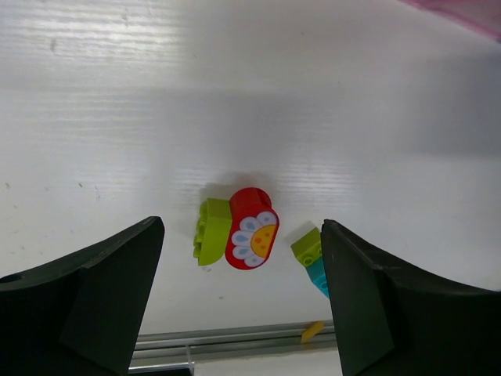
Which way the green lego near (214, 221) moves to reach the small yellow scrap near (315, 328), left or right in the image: right.
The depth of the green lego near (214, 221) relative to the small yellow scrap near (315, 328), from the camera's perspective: closer.
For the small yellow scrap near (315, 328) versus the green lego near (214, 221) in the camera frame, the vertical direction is down.
